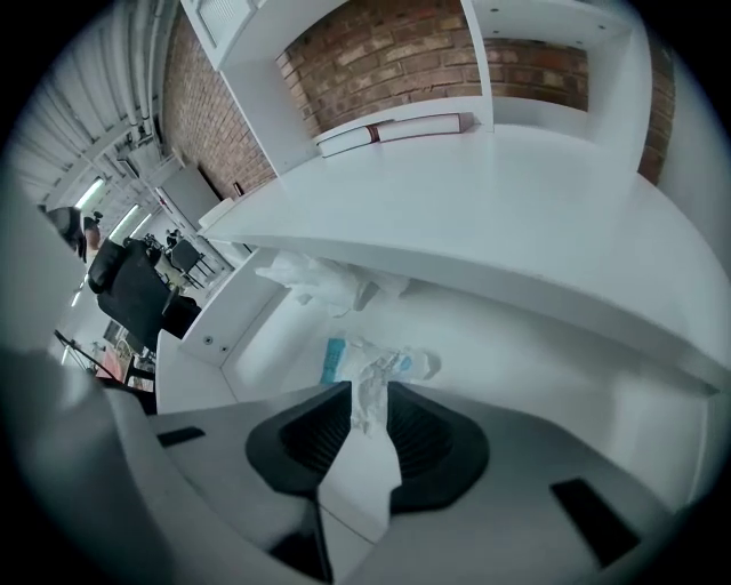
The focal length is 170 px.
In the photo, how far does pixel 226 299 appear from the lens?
0.228 m

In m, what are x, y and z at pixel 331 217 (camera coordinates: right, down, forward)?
(-0.023, -0.051, 0.102)

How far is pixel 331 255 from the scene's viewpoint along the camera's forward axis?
9.4cm

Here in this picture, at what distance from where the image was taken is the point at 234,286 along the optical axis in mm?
233

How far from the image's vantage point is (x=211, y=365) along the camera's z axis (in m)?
0.218

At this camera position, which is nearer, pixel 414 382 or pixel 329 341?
pixel 414 382

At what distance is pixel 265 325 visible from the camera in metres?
0.257

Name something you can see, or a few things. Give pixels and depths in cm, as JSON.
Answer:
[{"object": "open drawer", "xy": [503, 344], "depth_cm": 13.8}, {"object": "desk", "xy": [514, 195], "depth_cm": 6.7}]

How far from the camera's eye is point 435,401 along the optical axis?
0.074 metres

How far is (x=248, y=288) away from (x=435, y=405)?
0.985 ft

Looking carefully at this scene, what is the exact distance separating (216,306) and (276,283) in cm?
10.9

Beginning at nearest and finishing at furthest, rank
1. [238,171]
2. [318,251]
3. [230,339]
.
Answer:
[318,251] < [230,339] < [238,171]

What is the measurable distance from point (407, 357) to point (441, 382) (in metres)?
0.040

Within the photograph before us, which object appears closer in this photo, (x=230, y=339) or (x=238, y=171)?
(x=230, y=339)

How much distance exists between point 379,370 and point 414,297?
0.092 meters

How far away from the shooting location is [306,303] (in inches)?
9.95

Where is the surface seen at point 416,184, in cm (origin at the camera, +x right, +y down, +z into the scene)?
(3.2, -7.5, 10.0)

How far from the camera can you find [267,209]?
198 mm
